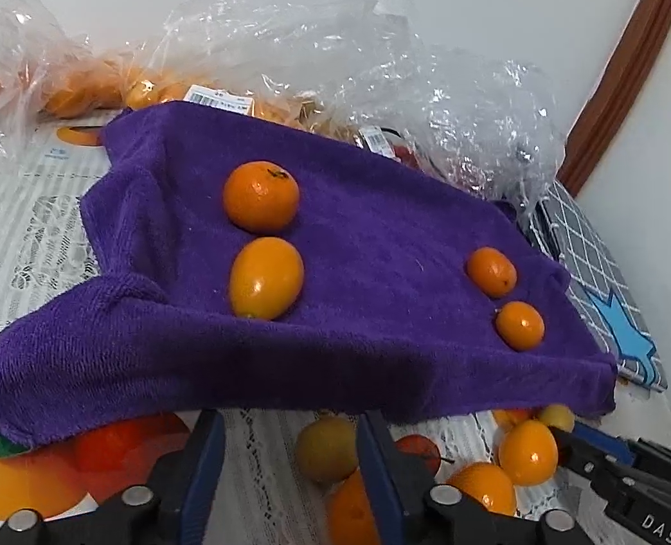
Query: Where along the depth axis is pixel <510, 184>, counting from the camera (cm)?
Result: 42.4 cm.
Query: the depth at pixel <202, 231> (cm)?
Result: 20.5 cm.
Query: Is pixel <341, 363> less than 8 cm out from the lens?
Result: No.
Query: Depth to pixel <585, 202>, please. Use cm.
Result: 65.4 cm.
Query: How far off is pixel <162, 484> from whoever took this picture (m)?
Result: 0.070 m.
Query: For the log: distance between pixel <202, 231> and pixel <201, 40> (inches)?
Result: 8.8 in.
